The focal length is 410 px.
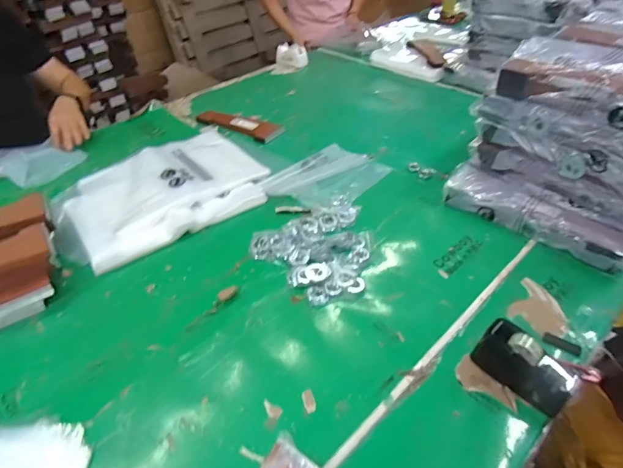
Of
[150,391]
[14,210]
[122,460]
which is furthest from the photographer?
[14,210]

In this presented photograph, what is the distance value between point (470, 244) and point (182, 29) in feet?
7.234

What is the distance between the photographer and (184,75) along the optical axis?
2.399 meters

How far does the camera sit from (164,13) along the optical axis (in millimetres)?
2193

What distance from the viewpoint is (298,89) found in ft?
3.896

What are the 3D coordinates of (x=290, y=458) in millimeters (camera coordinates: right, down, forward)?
(-22, 236, 430)

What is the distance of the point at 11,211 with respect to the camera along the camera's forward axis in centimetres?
69.3

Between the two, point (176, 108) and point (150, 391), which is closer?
point (150, 391)

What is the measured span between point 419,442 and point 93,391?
41.7 centimetres

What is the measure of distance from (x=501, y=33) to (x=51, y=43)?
5.406 ft

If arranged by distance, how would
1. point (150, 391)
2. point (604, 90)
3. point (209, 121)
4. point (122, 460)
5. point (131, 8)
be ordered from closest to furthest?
point (122, 460)
point (150, 391)
point (604, 90)
point (209, 121)
point (131, 8)

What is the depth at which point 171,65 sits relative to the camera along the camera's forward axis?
238.1 cm

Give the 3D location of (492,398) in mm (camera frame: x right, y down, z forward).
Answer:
(227, 206, 513)

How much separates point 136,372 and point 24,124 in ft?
3.207

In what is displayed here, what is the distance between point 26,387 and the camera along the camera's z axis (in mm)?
548

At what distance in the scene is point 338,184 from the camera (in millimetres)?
842

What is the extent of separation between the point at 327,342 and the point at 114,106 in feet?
5.813

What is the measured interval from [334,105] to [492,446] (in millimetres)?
912

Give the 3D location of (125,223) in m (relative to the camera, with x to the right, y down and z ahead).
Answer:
(-0.345, -0.020, 0.758)

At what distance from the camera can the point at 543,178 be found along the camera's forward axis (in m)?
0.727

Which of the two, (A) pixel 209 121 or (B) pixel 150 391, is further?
(A) pixel 209 121

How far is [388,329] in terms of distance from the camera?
1.950 feet

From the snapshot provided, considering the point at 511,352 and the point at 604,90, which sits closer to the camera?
the point at 511,352
